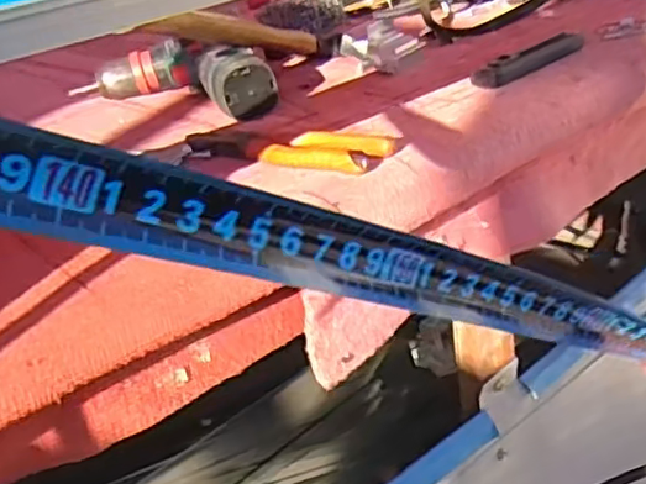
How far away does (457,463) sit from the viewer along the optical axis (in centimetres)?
66.5

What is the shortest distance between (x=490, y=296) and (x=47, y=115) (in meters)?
0.608

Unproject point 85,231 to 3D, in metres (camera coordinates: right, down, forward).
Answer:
(-0.052, -0.002, 0.170)

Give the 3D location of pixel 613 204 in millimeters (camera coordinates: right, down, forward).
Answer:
(644, -84, 1675)

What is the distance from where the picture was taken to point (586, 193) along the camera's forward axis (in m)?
0.701

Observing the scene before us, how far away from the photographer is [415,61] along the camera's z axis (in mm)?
744

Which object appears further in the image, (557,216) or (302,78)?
(302,78)

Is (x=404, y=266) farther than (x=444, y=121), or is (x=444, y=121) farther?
(x=444, y=121)

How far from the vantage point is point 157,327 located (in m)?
0.399

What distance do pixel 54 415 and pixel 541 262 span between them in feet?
3.713

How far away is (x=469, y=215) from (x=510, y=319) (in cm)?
33.6

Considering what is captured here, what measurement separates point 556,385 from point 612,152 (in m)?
0.226

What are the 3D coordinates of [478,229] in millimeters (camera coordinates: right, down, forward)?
(122, -10, 595)

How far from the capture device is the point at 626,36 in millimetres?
700

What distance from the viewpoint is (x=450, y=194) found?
511 millimetres

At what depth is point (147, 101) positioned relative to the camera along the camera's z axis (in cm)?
75.9

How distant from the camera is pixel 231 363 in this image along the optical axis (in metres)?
0.475

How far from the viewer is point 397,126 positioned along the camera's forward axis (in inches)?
22.68

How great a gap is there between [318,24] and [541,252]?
74.3 cm

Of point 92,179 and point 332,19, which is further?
point 332,19

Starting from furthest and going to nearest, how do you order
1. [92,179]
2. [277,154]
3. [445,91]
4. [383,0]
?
1. [383,0]
2. [445,91]
3. [277,154]
4. [92,179]

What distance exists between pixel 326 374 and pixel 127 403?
5.79 inches

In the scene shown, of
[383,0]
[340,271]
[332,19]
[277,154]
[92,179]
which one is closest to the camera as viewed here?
[92,179]
